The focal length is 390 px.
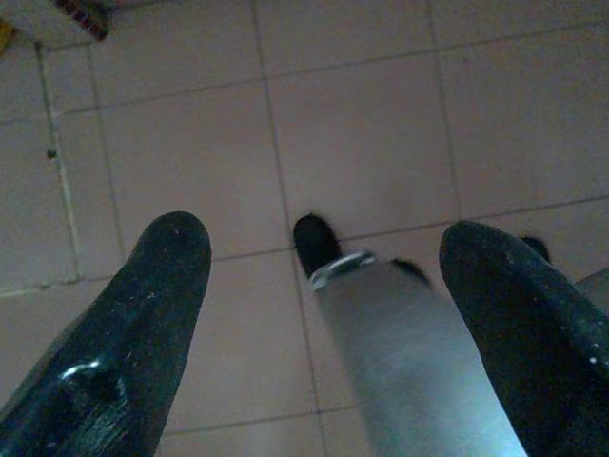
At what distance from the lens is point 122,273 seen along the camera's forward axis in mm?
71

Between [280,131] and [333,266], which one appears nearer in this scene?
[333,266]

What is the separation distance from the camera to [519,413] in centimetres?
7.3

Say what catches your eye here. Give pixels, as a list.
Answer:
- floor (362, 125)

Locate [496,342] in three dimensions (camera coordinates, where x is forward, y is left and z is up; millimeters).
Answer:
(80, -40, -24)

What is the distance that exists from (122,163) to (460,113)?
23.00 inches

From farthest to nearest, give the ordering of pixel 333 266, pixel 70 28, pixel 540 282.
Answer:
1. pixel 70 28
2. pixel 333 266
3. pixel 540 282

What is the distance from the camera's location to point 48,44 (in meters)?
0.622

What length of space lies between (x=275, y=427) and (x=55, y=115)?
2.167 ft

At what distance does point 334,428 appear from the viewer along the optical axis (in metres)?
0.677

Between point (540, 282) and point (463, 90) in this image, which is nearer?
point (540, 282)

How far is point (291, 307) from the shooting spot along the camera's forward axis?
0.666 m

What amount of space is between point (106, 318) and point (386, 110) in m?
0.648

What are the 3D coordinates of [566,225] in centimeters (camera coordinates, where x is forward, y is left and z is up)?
(65.7, -45.2, 0.5)

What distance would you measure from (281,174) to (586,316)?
23.95 inches

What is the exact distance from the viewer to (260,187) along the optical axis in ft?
2.149

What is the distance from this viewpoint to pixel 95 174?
0.655m

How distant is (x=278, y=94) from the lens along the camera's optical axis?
0.646 metres
